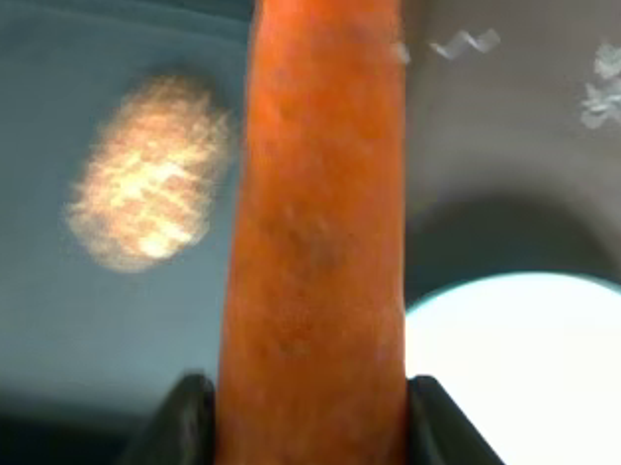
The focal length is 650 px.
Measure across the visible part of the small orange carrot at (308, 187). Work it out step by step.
Actual size ≈ 2.3 cm
Edge pixels: (242, 187), (402, 187)
Apparent size = 402 − 242 = 160 px
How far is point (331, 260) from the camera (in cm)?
8.3
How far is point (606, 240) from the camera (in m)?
0.25
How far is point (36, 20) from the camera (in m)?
0.24
